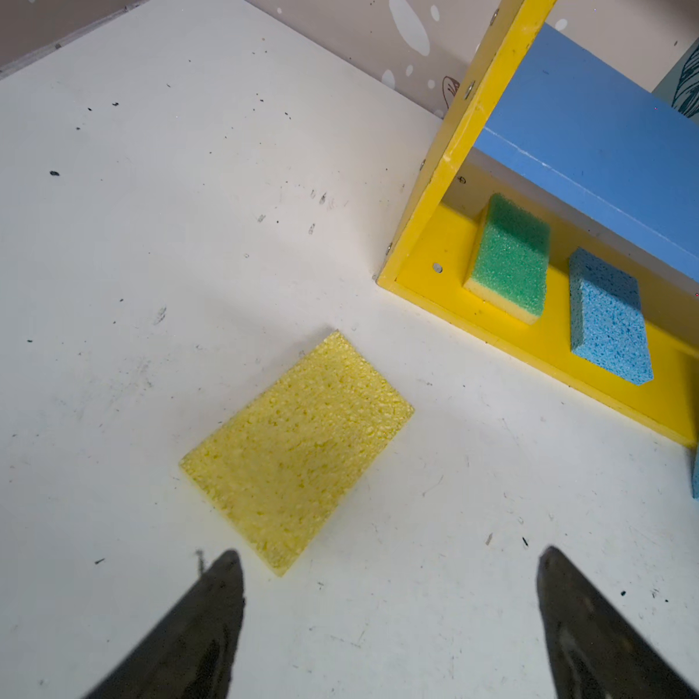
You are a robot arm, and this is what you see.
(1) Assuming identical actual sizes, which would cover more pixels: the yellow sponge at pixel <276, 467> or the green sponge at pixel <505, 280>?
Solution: the yellow sponge
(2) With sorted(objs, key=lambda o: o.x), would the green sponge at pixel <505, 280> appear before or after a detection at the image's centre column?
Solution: after
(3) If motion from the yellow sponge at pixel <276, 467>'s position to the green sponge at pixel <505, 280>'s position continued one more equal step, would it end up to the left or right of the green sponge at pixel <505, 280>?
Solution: right
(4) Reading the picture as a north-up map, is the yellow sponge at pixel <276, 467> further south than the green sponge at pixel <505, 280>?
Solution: yes
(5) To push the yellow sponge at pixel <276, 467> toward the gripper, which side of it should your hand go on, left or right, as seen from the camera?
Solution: left
